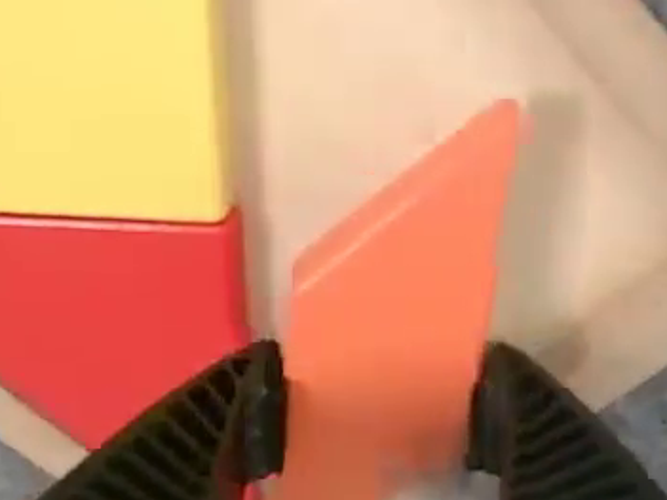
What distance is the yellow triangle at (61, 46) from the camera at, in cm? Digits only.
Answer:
12.3
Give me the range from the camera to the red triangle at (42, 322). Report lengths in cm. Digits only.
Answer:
14.6
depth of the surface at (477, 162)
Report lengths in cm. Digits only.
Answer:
11.7
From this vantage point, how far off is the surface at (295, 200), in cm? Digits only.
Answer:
13.8
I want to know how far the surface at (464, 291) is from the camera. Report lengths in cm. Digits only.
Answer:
12.0
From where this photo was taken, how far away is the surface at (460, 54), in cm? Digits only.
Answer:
12.5
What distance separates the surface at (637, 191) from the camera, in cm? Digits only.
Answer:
13.5
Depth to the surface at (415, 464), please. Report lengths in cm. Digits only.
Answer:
13.6
